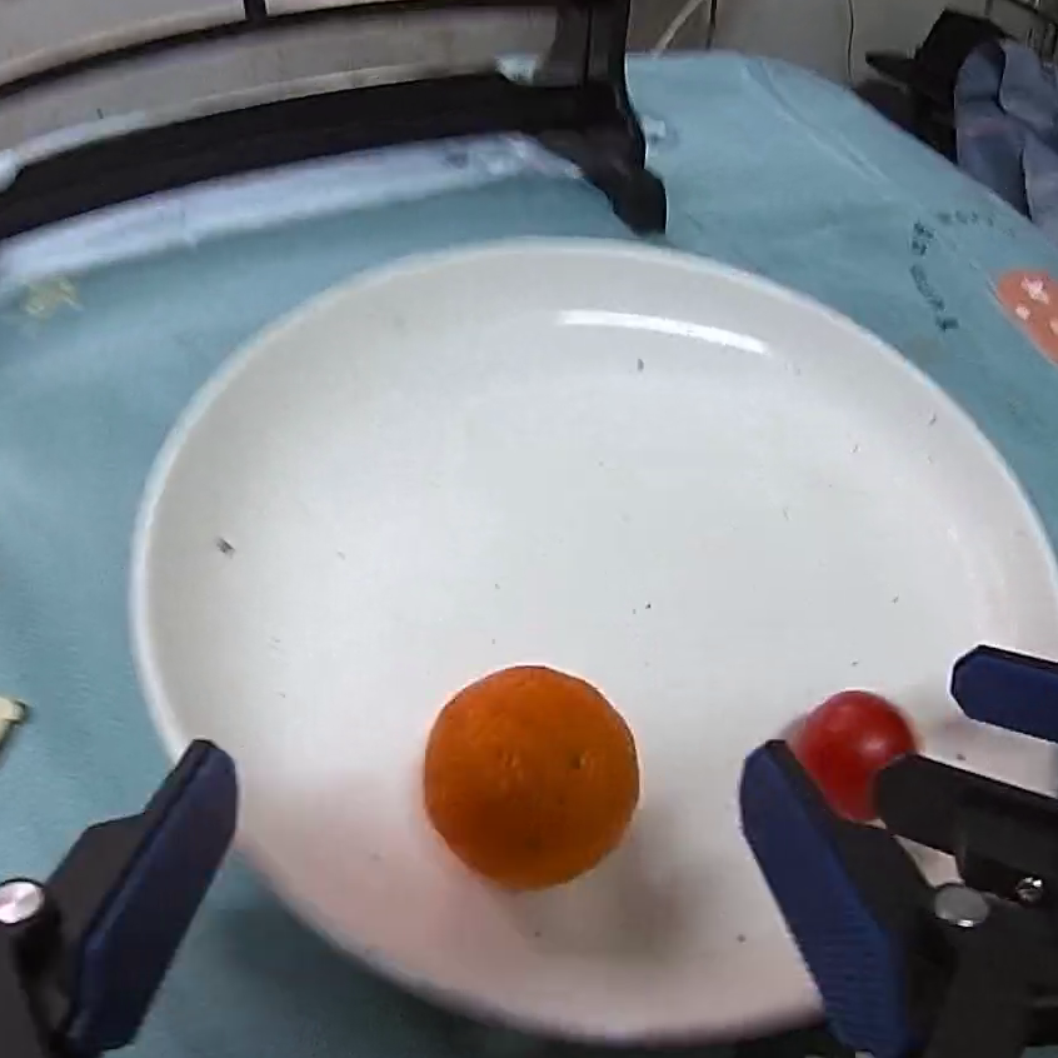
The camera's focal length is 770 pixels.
[request] If we cropped this photo down to only its right half, would the cherry tomato located at (857, 733) still be in it? Answer in JSON.
[reply] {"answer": "yes"}
[request] If the wrist rolled 180 degrees so the camera is upside down, would the smooth orange fruit located at (530, 767) show up to the right or left of the cherry tomato located at (857, 733)? Answer in JSON.
[reply] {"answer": "right"}
